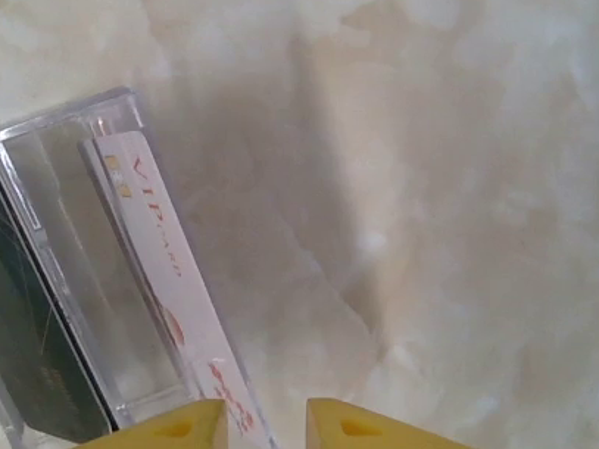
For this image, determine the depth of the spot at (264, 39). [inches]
roughly 7.3 in
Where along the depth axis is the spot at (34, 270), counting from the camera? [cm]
roughly 13.8 cm
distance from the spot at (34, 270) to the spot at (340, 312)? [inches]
roughly 4.4 in
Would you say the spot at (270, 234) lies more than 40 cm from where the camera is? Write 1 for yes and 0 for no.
0
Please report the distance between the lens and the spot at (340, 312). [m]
roughly 0.214 m
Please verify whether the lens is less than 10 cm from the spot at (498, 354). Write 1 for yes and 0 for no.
0
